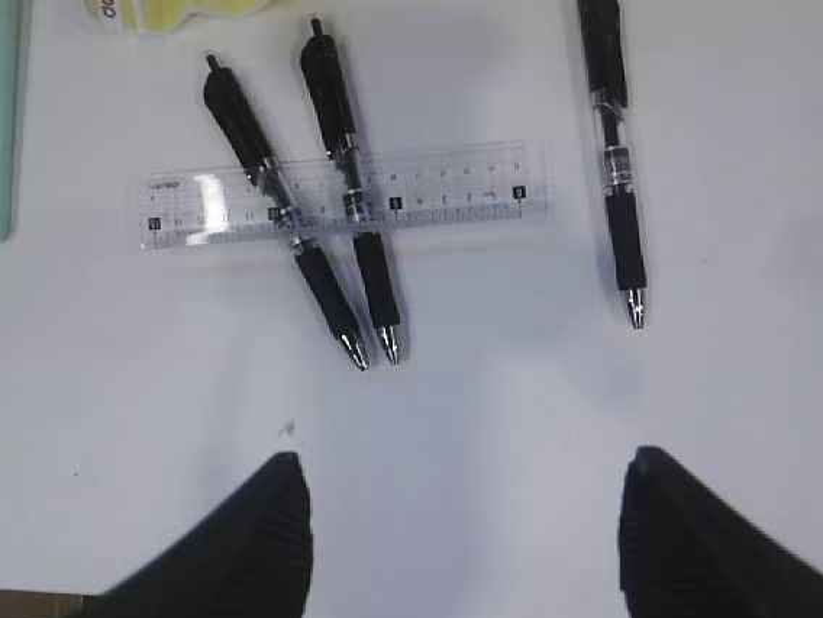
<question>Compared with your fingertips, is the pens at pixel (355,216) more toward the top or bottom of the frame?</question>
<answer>top</answer>
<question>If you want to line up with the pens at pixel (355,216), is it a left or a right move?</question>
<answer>left</answer>
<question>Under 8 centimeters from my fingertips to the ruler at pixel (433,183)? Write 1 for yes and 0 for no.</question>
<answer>0</answer>
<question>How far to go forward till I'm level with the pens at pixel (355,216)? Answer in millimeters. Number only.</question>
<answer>183</answer>
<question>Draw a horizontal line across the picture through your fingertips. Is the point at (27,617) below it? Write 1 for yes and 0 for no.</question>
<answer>1</answer>
